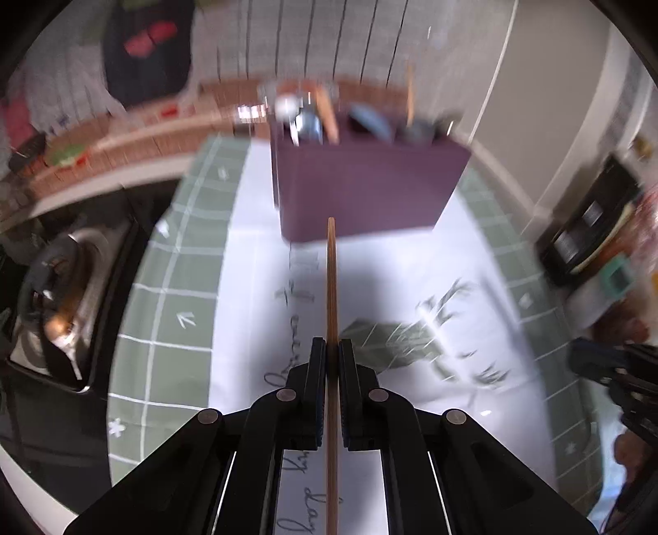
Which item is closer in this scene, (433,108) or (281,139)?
(281,139)

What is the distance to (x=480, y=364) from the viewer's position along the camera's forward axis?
0.185m

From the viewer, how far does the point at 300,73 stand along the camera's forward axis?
0.263 m

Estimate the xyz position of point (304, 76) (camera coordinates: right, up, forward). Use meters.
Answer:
(-0.036, 0.280, 0.268)

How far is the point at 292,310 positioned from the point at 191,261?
0.340 ft

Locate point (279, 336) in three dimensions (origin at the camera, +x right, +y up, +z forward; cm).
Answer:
(-3.8, -4.4, 18.4)

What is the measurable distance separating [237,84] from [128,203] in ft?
0.710

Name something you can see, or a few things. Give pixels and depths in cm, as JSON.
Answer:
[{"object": "chopstick", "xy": [331, 284], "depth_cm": 14.3}]

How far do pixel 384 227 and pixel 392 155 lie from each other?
3.30 inches

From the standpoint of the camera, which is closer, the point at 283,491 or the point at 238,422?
the point at 238,422

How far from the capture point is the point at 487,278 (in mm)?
242

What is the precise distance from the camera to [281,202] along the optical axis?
20.1 cm

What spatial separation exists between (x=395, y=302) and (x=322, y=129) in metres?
0.167

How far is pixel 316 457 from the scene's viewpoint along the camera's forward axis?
0.134 metres

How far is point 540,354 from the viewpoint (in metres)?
0.191

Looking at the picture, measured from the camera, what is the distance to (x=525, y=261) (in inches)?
9.82

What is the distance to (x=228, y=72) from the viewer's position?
0.240 metres

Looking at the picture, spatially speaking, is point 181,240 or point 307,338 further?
point 181,240
